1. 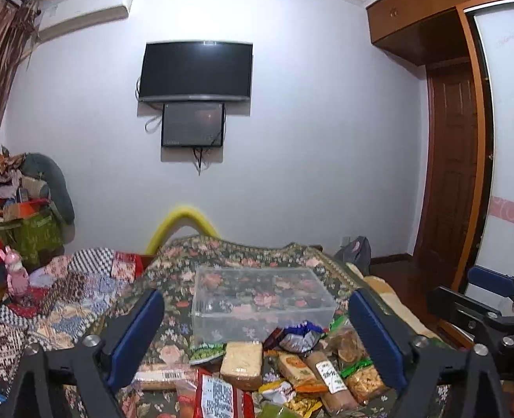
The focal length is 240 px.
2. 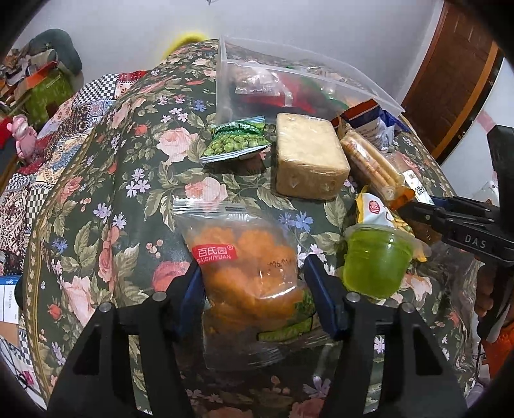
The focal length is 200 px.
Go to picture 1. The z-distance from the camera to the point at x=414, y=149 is 6 ft.
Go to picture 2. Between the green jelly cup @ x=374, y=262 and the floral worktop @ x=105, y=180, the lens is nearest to the green jelly cup.
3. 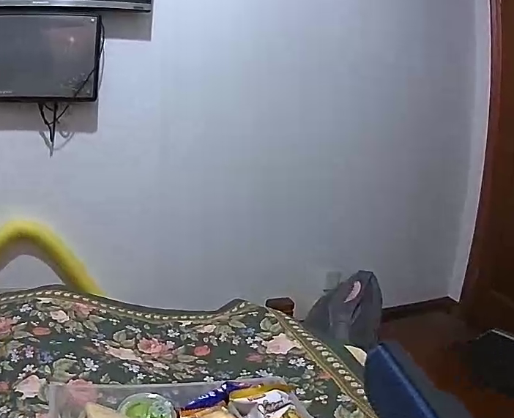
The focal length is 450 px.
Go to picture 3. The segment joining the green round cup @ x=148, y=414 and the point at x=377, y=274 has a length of 6 ft.
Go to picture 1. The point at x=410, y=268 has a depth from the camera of 7 ft.
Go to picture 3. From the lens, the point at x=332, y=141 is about 6 ft away.
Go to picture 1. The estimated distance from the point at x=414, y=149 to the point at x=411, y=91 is 2 ft.
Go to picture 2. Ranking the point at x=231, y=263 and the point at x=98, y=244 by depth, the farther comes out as the point at x=98, y=244.
